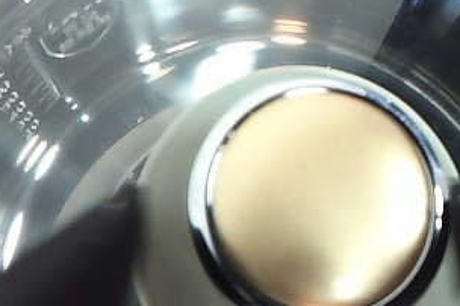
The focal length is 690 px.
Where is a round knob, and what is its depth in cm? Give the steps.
Location: (321, 200)
Edge pixels: (222, 151), (422, 251)
Apparent size = √((422 - 222)² + (251 - 151)²) = 224 px
Physical size ≈ 4.0 cm
Distance = focal length × physical size / apparent size = 690 × 4.0 / 224 = 12.3 cm
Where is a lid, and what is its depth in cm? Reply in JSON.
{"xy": [29, 85], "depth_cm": 21.0}
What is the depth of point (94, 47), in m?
0.221
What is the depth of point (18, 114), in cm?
21.0
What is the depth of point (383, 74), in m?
0.262
